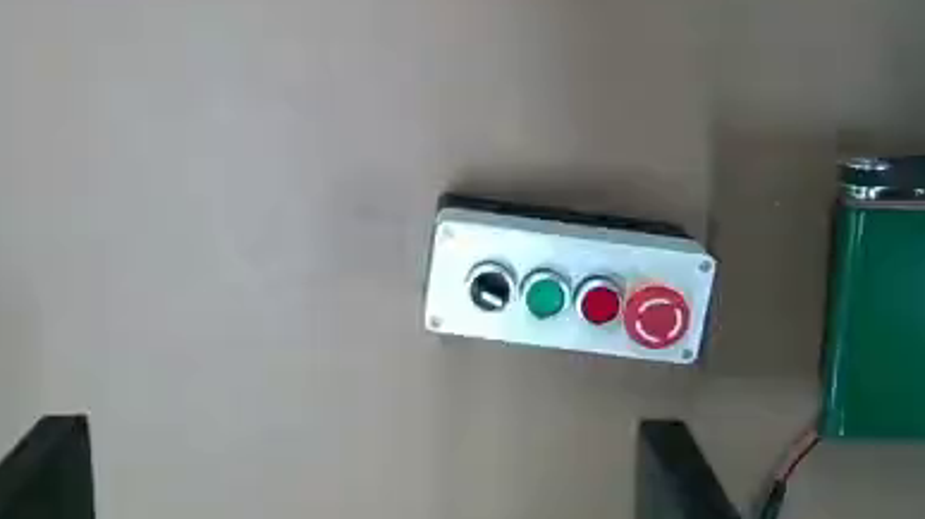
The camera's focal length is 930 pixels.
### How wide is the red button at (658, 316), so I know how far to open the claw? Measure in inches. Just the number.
1.5

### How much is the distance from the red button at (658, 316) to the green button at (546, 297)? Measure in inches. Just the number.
2.6

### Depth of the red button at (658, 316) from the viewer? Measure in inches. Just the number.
21.6

